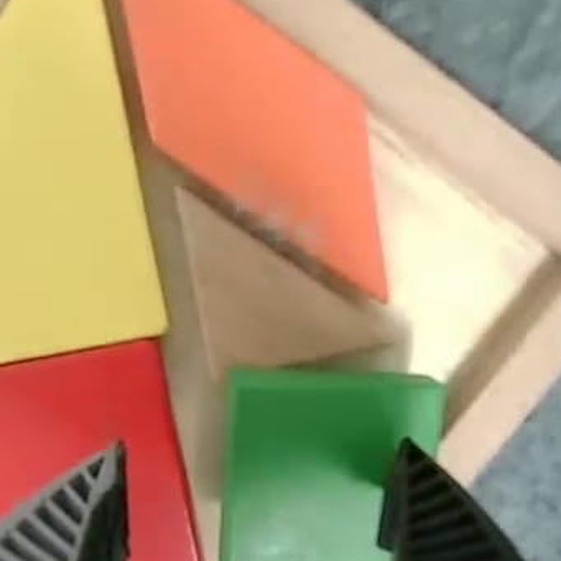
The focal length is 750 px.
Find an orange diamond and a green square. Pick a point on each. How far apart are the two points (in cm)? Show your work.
Orange diamond: at (252, 117), depth ≈ 11.0 cm
Green square: at (318, 477), depth ≈ 11.7 cm
Gap in the image plane ≈ 5.5 cm
Depth gap = 11.7 - 11.0 = 0.7 cm
Distance = √(gap in the image plane² + depth gap²) = √(5.5² + 0.7²) = 5.5 cm
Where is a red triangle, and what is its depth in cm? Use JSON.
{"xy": [30, 436], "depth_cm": 12.7}
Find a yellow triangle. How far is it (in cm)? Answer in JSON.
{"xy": [5, 239], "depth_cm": 11.6}
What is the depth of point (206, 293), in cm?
12.0
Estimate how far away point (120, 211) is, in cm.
11.3
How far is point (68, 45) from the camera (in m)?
0.104
